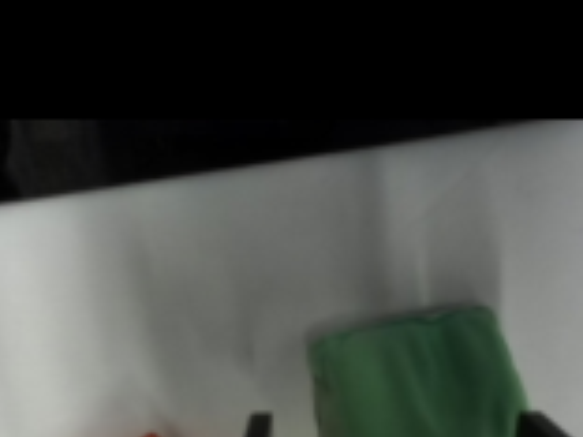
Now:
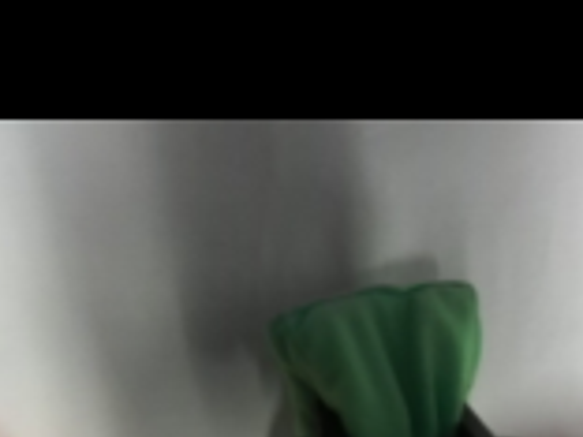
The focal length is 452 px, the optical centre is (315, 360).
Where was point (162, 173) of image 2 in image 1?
[344, 234]
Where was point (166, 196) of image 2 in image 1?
[347, 253]
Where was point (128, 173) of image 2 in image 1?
[316, 235]
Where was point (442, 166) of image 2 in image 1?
out of view
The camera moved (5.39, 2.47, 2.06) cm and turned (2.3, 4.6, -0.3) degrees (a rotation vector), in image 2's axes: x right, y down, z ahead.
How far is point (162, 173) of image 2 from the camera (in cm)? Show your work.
Same point in image 1: (344, 234)
Lens distortion: small
Without the rotation = (344, 234) rotated by (-2.3, -4.6, 0.3) degrees = (308, 254)
Parallax in x = 308 - 162 = 146 px
Pixels from centre = 308 - 315 = -7 px
Depth = (focal length * move right - pixels from centre * move ahead) / parallax = (452 * 5.39 - (-7) * 2.06) / 146 = (2436.28 - (-14.42)) / 146 = 2450.7 / 146 = 16.8 cm
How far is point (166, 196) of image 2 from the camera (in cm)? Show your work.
Same point in image 1: (347, 253)
Lens distortion: small
Without the rotation = (347, 253) rotated by (-2.3, -4.6, 0.3) degrees = (311, 272)
Parallax in x = 311 - 166 = 145 px
Pixels from centre = 311 - 315 = -4 px
Depth = (focal length * move right - pixels from centre * move ahead) / parallax = (452 * 5.39 - (-4) * 2.06) / 145 = (2436.28 - (-8.24)) / 145 = 2444.52 / 145 = 16.9 cm
